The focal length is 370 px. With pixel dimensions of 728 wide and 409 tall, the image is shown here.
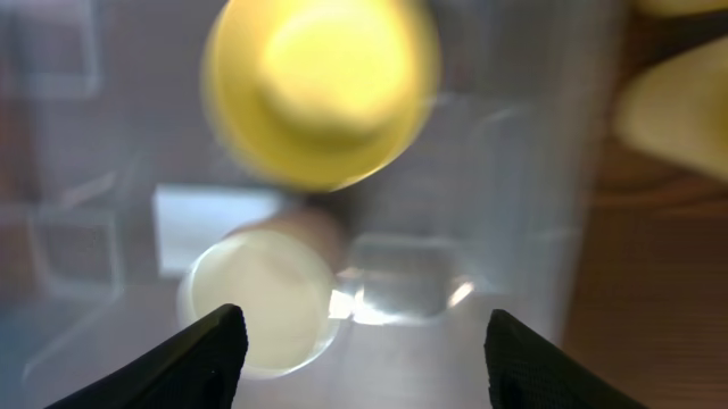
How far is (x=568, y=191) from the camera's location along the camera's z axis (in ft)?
0.857

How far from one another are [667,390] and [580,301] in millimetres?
102

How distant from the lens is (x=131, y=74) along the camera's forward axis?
27.7 centimetres

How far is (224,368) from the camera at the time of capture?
95 mm

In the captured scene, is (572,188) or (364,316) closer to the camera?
(572,188)

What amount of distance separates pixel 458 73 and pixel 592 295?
19.4 centimetres

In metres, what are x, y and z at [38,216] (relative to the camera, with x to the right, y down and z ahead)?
(-0.278, 0.012, 0.315)

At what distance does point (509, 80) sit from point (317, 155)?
13.9 centimetres

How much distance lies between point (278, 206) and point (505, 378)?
224 mm

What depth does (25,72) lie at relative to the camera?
28.6 cm

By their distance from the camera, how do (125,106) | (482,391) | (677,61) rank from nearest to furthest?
(677,61) < (125,106) < (482,391)

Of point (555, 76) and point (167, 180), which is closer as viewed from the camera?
point (555, 76)

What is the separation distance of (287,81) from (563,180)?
204 mm

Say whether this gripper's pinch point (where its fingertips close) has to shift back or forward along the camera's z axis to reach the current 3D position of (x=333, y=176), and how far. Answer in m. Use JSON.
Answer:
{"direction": "forward", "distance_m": 0.124}

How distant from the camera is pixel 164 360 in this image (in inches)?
2.78

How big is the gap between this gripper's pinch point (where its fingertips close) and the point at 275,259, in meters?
0.111

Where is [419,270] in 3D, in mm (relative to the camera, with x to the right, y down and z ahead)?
(45, 53, 287)

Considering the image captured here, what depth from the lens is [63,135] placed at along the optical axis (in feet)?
0.967

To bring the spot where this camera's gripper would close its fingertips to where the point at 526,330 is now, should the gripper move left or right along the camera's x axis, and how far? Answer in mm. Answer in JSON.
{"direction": "right", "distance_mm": 38}

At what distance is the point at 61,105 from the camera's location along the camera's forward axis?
289 mm

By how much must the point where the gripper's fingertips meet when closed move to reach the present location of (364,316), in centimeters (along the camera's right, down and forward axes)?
(0.3, 5.8, 20.7)

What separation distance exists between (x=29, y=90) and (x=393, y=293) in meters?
0.330

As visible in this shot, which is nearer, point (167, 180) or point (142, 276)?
point (167, 180)

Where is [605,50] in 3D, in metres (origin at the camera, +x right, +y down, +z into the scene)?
(0.160, -0.100, 0.238)

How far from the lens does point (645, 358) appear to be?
28.3 cm

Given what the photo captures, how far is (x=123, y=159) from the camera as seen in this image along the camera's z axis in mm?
293

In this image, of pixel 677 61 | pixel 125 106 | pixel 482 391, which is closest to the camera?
pixel 677 61
